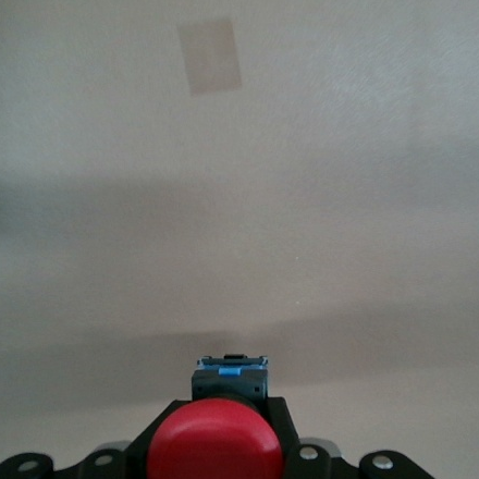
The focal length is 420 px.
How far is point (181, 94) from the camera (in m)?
0.19
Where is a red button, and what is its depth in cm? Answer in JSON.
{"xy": [215, 464], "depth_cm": 11.7}
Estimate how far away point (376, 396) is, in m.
0.24
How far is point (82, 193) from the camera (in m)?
0.20
